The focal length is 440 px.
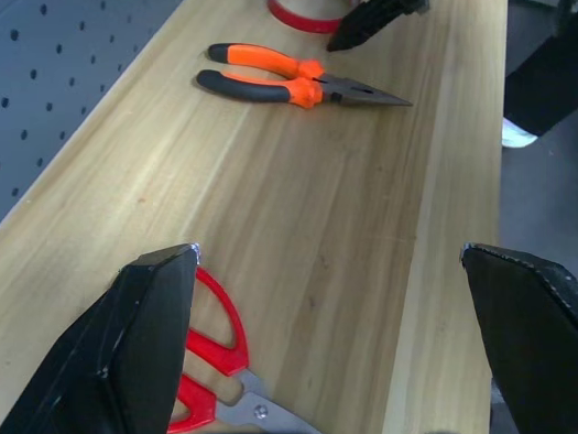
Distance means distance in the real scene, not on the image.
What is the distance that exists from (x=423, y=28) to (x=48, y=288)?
393mm

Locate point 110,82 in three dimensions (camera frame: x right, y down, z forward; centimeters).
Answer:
(-13.3, -10.1, 32.6)

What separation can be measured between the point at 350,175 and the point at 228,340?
0.15 metres

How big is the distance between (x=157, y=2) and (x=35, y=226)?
0.21 meters

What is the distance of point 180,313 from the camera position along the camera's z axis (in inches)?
3.60

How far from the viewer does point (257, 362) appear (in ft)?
0.78

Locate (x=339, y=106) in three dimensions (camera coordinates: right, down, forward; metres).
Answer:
(0.041, -0.089, 0.351)

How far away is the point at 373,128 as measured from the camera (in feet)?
1.13

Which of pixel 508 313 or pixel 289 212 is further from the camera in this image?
pixel 289 212

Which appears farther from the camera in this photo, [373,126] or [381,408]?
[373,126]

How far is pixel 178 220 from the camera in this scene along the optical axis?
10.95 inches

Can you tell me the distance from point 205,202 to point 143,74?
0.13 meters

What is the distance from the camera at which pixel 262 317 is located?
0.25 m

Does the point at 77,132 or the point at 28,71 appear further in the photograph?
the point at 77,132

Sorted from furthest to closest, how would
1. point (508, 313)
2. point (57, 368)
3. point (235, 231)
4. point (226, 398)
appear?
point (235, 231), point (226, 398), point (508, 313), point (57, 368)

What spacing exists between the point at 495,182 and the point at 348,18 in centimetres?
18.4

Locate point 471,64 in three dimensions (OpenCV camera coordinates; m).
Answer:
(0.171, -0.143, 0.403)

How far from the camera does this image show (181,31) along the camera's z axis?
1.233 ft

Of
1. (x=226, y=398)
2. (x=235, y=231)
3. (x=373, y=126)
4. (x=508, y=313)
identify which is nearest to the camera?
(x=508, y=313)

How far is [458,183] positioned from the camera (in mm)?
323

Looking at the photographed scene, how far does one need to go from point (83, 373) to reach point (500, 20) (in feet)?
1.68

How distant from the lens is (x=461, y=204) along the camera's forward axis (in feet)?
1.02

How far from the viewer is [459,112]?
36.5cm
